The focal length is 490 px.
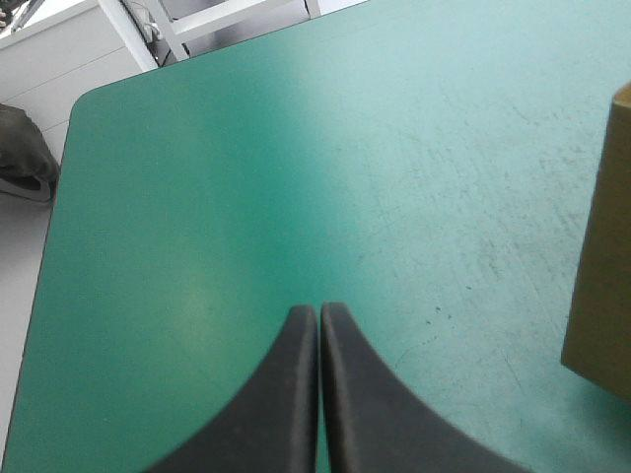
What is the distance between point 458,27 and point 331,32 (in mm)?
161

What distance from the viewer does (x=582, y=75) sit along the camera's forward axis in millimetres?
493

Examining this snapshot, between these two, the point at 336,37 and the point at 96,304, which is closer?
the point at 96,304

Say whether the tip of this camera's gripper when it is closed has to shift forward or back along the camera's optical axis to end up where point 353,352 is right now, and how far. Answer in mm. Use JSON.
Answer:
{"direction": "back", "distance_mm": 29}

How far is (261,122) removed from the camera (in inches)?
22.54

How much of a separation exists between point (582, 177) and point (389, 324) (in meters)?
0.212

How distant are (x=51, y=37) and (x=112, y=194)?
1077 millimetres

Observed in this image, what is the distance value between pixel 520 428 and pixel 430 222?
17.7cm

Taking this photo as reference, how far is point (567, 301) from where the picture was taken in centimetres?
36.7

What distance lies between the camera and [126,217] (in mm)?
536

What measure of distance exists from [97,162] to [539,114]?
50.4cm

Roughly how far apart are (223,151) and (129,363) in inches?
9.76

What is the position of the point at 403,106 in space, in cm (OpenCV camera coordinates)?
(10.0, -11.4, 52.9)

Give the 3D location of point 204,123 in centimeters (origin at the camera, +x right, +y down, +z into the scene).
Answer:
(-13.1, -10.9, 59.7)

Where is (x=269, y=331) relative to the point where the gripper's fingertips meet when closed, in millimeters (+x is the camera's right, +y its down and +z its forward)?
(-37, 70, 293)

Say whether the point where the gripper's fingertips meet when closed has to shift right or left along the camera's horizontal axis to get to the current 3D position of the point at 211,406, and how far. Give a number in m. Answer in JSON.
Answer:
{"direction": "left", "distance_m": 0.081}

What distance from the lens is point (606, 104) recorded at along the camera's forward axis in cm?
46.3

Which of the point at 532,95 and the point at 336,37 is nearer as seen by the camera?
the point at 532,95

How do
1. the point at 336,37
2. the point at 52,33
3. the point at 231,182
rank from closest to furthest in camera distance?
the point at 231,182 < the point at 336,37 < the point at 52,33

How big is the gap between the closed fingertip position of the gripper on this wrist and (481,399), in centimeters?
27.0

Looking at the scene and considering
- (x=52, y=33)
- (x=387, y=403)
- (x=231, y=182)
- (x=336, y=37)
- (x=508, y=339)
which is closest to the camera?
(x=387, y=403)

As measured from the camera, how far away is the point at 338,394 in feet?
0.260

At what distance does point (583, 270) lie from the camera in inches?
9.96

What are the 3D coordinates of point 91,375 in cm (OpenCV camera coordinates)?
(-19.3, 14.4, 43.2)

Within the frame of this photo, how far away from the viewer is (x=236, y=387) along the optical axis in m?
0.392

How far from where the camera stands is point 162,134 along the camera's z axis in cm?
60.5
